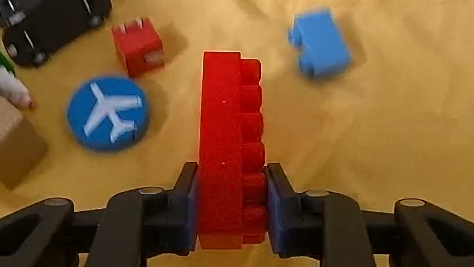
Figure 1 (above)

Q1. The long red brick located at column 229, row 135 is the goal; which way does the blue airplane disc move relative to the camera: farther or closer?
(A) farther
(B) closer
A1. B

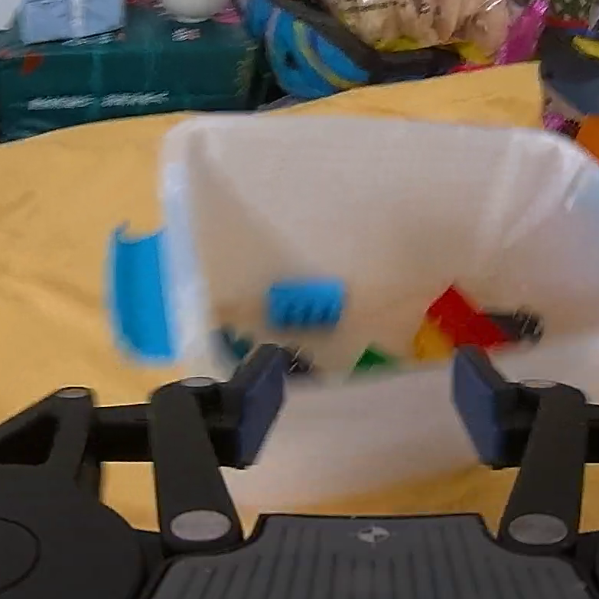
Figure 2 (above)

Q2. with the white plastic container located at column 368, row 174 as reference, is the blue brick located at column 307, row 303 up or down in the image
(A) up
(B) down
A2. B

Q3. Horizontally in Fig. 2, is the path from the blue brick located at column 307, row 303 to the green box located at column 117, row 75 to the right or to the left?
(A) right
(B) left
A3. B

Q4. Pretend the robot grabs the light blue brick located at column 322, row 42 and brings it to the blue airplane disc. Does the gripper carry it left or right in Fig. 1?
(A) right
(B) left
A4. B

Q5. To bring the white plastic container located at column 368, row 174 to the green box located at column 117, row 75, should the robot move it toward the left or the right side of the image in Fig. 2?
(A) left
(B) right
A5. A

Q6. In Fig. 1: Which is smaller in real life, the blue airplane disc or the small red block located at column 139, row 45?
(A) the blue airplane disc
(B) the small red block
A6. B

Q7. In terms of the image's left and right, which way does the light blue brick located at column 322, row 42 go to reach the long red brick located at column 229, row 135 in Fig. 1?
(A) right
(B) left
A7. B

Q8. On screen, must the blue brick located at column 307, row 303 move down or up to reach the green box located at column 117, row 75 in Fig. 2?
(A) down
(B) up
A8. B

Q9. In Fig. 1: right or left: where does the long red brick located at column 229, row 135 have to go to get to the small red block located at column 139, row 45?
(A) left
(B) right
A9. A

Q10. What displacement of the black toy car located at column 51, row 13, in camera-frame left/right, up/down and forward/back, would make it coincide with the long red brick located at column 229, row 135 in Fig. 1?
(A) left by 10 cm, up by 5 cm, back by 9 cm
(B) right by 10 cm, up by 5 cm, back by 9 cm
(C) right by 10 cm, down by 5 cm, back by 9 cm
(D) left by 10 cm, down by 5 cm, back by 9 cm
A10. C

